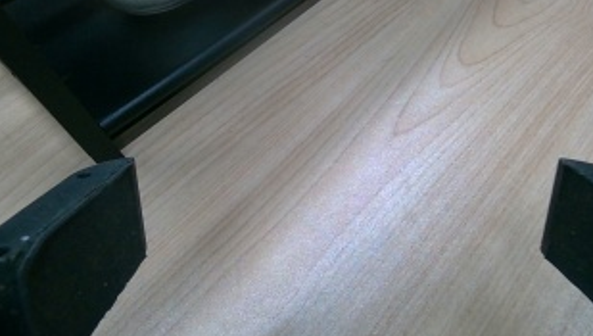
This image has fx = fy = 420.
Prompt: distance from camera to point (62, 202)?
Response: 7.4 centimeters

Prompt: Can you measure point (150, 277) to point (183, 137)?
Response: 6.2 centimeters

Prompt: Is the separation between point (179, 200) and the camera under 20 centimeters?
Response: yes

